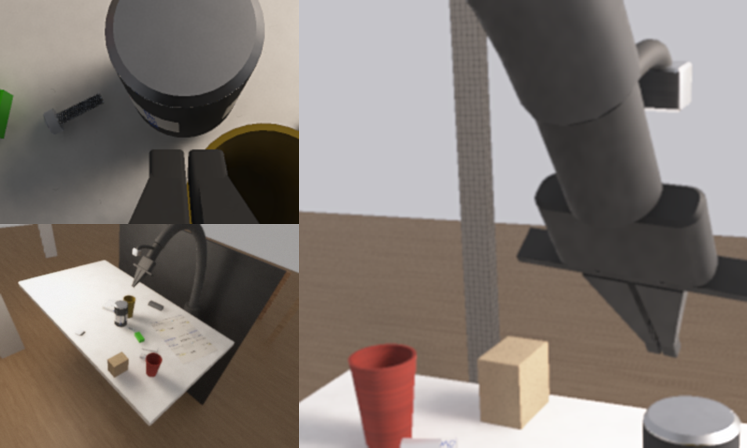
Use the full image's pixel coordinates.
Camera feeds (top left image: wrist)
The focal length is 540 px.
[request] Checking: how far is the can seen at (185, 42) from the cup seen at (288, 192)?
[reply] roughly 11.7 centimeters
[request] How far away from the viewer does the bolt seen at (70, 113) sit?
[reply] 33.1 centimeters or so.
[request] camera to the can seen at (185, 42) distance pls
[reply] Estimated at 21.8 centimeters.
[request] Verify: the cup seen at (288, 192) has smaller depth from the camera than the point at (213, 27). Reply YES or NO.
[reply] NO
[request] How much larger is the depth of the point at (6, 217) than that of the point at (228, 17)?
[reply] 11.5 centimeters.
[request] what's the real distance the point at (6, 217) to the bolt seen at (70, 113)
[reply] About 7.4 centimeters apart.
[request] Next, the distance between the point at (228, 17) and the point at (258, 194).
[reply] About 14.0 centimeters.
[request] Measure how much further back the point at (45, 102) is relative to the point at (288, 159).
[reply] Around 8.5 centimeters deeper.
